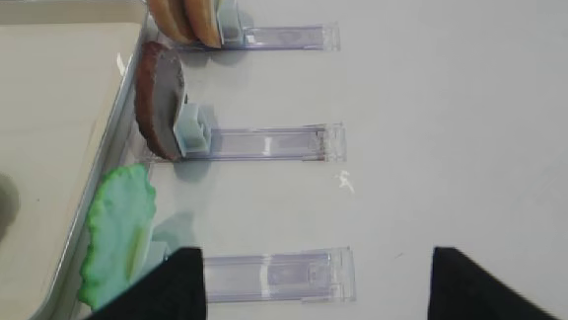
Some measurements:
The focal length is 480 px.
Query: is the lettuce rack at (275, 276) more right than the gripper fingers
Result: No.
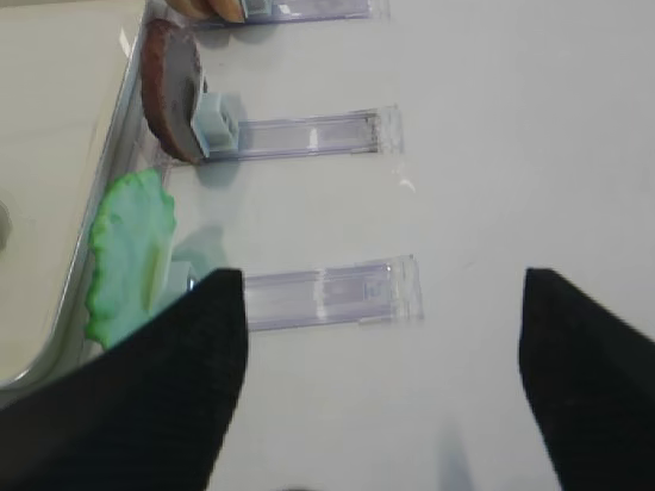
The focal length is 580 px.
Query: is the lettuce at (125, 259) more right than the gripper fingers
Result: No.
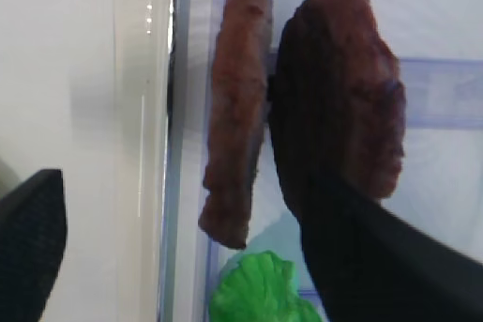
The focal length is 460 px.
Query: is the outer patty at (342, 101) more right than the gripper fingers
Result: Yes.
